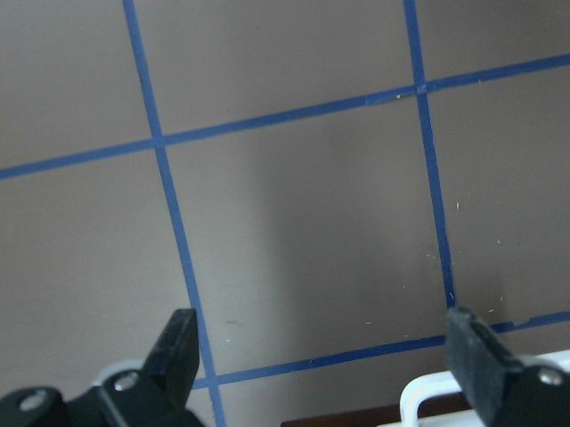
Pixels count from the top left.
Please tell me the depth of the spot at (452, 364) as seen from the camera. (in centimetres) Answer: 13.9 cm
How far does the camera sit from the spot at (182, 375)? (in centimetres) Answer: 12.2 cm
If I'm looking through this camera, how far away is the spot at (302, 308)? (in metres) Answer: 0.395 m
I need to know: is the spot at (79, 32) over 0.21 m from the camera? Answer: yes
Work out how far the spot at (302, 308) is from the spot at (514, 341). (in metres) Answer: 0.204 m
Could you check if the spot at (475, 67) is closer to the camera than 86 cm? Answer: yes
